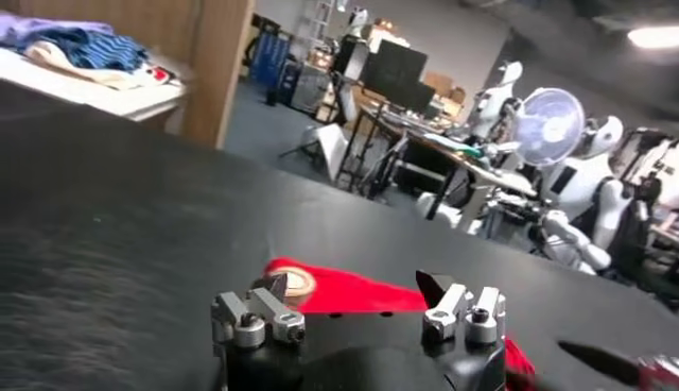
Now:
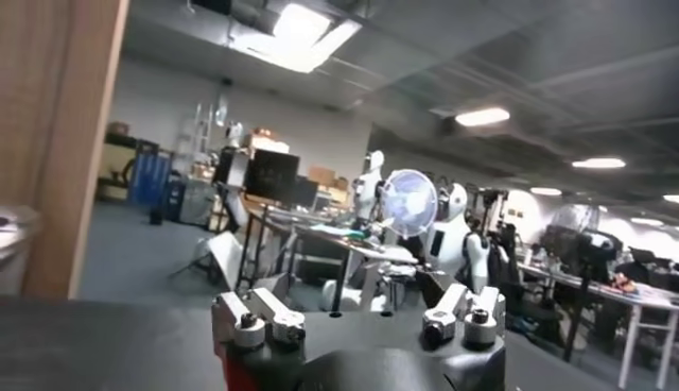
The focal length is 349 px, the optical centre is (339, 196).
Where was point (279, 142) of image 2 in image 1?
[400, 38]
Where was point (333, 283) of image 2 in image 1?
[430, 196]
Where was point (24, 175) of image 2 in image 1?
[181, 37]
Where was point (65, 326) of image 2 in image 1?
[231, 177]
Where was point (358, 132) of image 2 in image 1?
[491, 37]
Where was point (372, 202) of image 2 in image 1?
[494, 120]
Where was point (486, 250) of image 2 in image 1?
[625, 201]
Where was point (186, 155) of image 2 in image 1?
[304, 40]
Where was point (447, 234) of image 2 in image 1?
[579, 173]
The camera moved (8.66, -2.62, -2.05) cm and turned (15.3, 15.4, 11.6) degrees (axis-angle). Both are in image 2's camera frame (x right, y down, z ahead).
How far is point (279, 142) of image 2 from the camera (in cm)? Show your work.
Same point in image 1: (400, 38)
Lens distortion: small
Corrected for the turn = (400, 38) rotated by (-15.3, -15.4, -11.6) degrees = (283, 141)
Parallax in x = 283 − 279 = 4 px, too small to triangulate
Depth ≈ 725.1 cm
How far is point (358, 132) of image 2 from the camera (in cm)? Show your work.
Same point in image 1: (491, 37)
Lens distortion: small
Corrected for the turn = (491, 37) rotated by (-15.3, -15.4, -11.6) degrees = (361, 131)
Parallax in x = 361 − 358 = 3 px, too small to triangulate
Depth ≈ 747.4 cm
